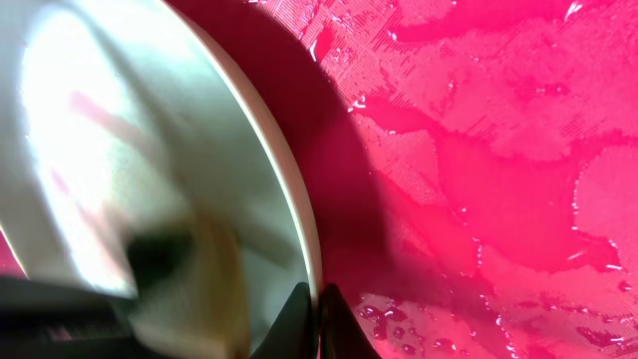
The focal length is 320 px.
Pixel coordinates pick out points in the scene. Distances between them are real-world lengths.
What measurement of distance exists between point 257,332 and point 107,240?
8.2cm

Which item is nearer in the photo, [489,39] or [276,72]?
[489,39]

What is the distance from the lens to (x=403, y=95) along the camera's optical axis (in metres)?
0.08

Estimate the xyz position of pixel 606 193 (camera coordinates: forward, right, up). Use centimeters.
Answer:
(6.6, 6.0, -0.3)

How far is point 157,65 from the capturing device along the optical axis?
0.346ft

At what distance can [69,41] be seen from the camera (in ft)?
0.38

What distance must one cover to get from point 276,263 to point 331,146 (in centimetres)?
4.5

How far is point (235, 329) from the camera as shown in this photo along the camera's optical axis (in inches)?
4.68

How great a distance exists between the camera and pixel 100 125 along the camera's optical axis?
4.94 inches

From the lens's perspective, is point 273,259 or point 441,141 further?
point 273,259

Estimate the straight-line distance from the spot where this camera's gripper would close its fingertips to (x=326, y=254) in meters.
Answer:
0.01

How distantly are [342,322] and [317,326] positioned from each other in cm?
1.8

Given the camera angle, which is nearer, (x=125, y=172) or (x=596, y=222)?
(x=596, y=222)

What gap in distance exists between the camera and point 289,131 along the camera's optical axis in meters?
0.10

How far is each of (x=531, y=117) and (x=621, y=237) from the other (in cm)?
3.2

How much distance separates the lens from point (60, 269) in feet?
0.52

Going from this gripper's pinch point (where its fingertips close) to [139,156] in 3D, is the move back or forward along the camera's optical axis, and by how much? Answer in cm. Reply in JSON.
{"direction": "forward", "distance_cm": 2.7}

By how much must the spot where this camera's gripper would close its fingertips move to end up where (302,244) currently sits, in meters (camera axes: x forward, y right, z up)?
(0.000, -0.004, 0.015)

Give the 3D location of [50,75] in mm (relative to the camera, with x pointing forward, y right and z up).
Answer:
(126, -105, 40)

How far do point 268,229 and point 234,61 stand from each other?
0.175 feet

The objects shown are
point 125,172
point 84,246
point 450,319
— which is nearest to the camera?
point 450,319

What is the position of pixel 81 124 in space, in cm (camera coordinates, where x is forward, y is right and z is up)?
(12.9, -9.5, 2.2)

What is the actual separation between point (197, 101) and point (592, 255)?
112 millimetres

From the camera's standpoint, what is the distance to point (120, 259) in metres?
0.14

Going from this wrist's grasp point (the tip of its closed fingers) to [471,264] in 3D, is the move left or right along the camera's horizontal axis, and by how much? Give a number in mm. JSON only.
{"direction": "right", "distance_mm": 40}

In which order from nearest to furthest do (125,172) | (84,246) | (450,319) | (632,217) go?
1. (632,217)
2. (450,319)
3. (125,172)
4. (84,246)

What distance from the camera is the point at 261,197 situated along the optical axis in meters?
0.10
